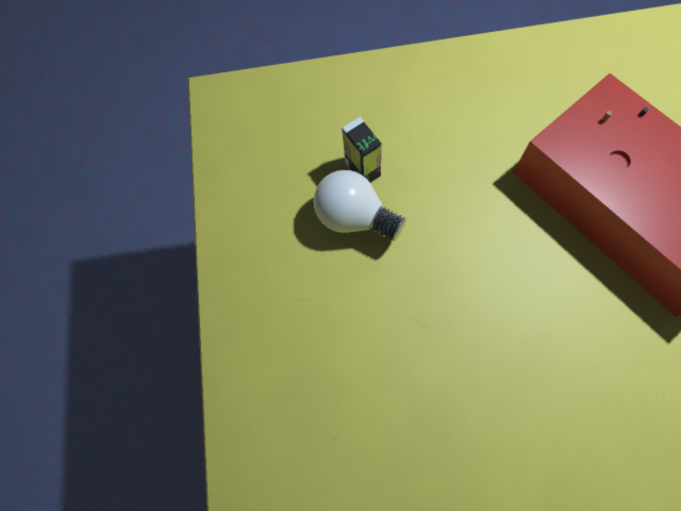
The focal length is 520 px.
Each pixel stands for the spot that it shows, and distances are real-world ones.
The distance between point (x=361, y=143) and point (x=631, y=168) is 24.0 centimetres.
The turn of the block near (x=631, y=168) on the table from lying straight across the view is 49°.
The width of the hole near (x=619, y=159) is 1.9 centimetres.
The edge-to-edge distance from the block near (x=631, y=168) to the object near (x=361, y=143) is 13.4 centimetres.
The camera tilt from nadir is 19°.
